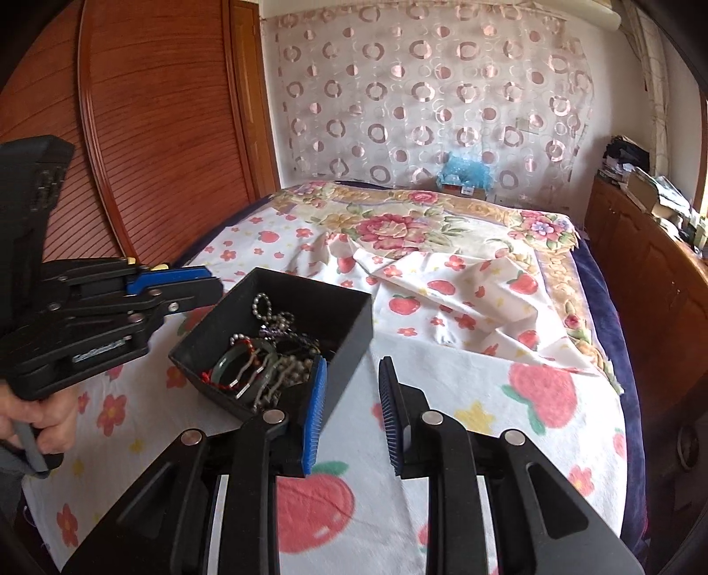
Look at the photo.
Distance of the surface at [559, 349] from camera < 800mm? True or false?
True
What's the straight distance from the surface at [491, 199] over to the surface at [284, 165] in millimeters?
Around 1662mm.
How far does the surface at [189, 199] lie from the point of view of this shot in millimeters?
884mm or so.
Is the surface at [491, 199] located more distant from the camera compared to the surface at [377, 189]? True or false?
True
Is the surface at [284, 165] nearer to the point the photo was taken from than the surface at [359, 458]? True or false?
False
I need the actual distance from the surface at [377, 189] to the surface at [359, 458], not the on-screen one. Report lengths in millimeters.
Roughly 1293mm.
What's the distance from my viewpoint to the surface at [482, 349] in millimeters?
The camera is 476mm from the surface at [482, 349].
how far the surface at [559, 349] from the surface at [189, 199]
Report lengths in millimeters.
Straight line: 1230mm.
